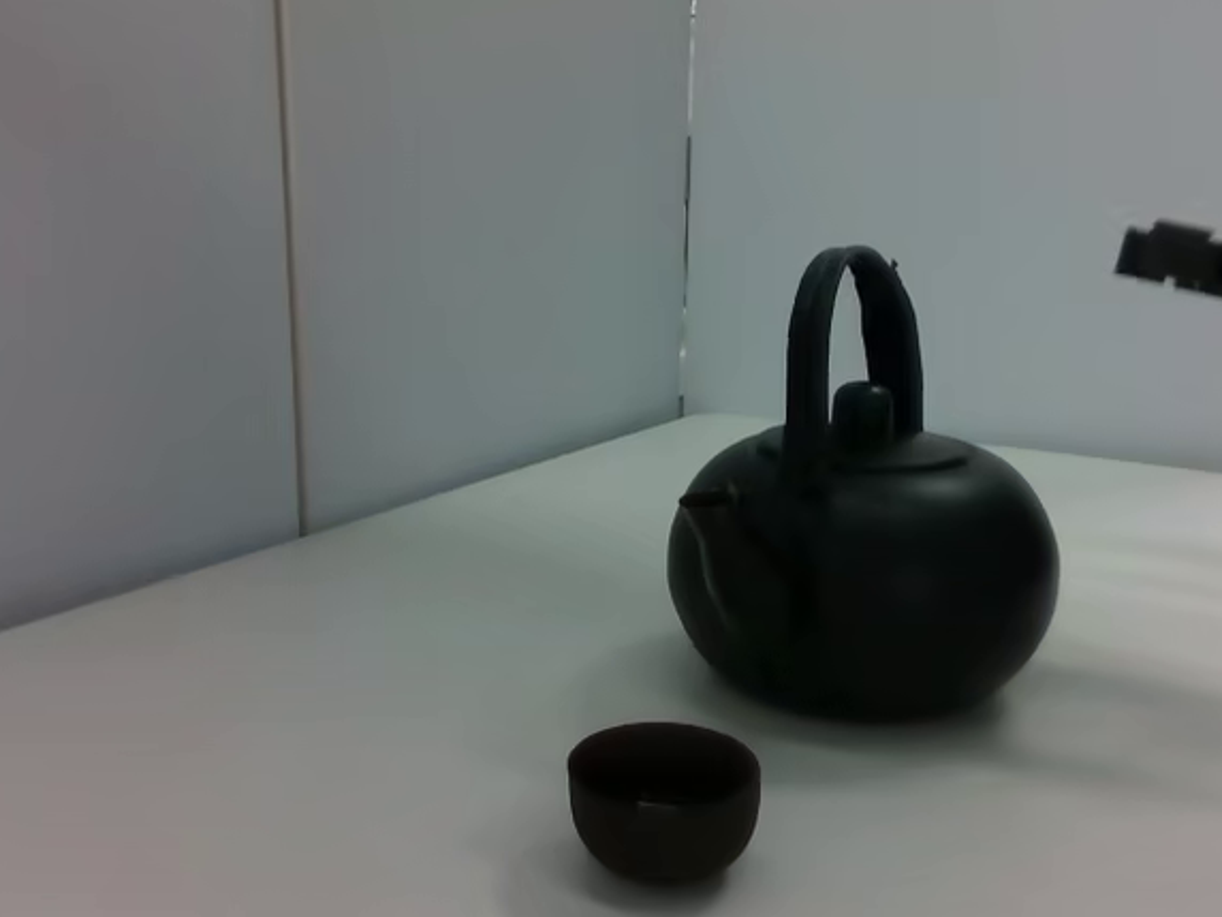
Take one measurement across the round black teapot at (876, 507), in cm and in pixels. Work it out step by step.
Actual span ≈ 11.4 cm
Endpoints: (748, 437), (1053, 605)
Span in pixels = sqrt((1053 - 748)^2 + (605 - 437)^2) = 348 px
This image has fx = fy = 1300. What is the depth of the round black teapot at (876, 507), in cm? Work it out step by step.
Distance from the camera = focal length * actual span / span in pixels = 1300 * 11.4 / 348 = 42.6 cm
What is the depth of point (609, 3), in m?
0.826
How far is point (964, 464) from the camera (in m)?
0.431
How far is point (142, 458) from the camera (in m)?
0.573
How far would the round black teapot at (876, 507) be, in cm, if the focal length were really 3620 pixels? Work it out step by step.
Distance from the camera = focal length * actual span / span in pixels = 3620 * 11.4 / 348 = 118.6 cm
